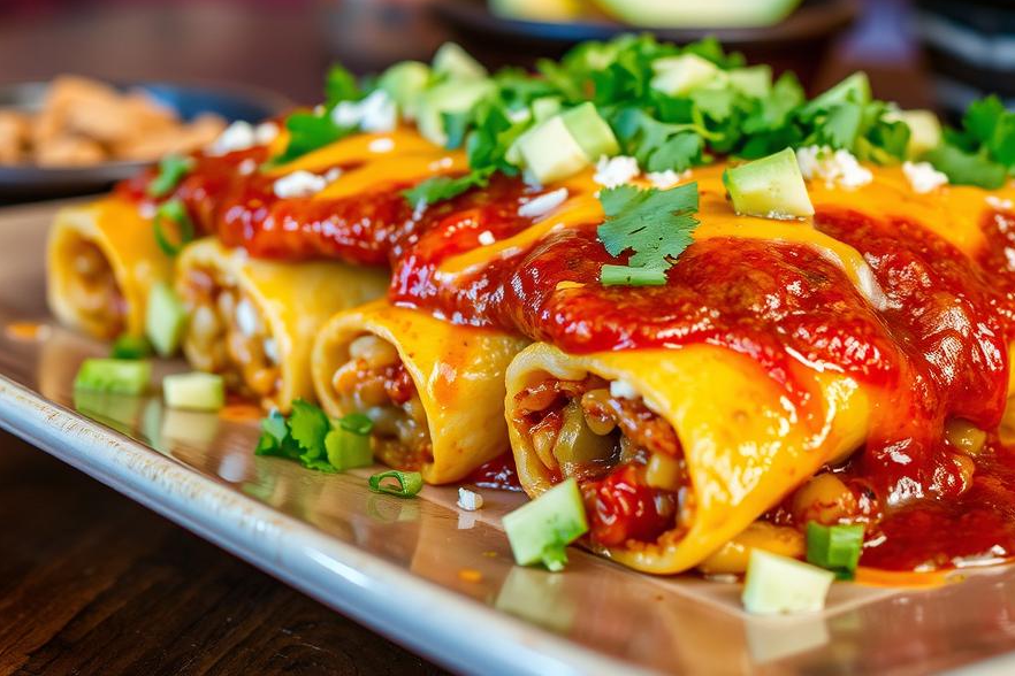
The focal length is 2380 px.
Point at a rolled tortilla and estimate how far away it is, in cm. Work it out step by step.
Location: (708, 433)
Opposite edges: (506, 412), (853, 448)
Apparent span = sqrt((853 - 506)^2 + (448 - 412)^2) = 349 px
Actual span ≈ 7.2 cm
Depth = focal length * actual span / apparent span = 2380 * 7.2 / 349 = 49.1 cm
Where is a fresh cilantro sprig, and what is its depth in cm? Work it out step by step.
Location: (313, 438)
Opposite edges: (259, 430), (367, 444)
Apparent span = sqrt((367 - 259)^2 + (444 - 430)^2) = 109 px
Actual span ≈ 2.5 cm
Depth = focal length * actual span / apparent span = 2380 * 2.5 / 109 = 54.6 cm
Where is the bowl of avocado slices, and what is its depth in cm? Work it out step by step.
Location: (639, 0)
Opposite edges: (437, 0), (852, 16)
Apparent span = sqrt((852 - 437)^2 + (16 - 0)^2) = 415 px
Actual span ≈ 13.8 cm
Depth = focal length * actual span / apparent span = 2380 * 13.8 / 415 = 79.1 cm
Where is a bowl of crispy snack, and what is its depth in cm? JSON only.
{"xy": [32, 139], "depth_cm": 75.7}
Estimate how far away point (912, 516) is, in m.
0.506
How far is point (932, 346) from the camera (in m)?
0.524
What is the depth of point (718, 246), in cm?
52.1
